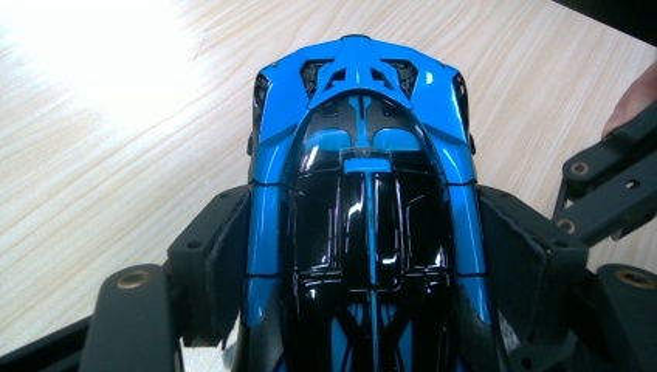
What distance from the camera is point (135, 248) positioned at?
0.622ft

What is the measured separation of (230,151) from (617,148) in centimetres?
20.1

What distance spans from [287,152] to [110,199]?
16.8 cm

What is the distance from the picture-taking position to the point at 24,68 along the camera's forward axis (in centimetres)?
24.5

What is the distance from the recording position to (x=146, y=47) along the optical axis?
10.57 inches

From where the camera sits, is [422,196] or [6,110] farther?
[6,110]

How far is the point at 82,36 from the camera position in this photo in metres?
0.27

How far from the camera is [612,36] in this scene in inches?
13.43

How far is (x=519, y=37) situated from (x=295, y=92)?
0.32 meters

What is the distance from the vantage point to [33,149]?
0.703ft

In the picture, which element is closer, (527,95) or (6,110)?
(6,110)

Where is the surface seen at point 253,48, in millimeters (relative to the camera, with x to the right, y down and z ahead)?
(-63, -115, 280)

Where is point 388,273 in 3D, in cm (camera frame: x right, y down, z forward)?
(1.4, 2.0, 7.9)

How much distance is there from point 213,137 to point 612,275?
0.22m

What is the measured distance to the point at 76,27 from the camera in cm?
27.2

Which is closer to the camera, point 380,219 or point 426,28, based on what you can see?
point 380,219

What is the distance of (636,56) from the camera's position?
0.33 m
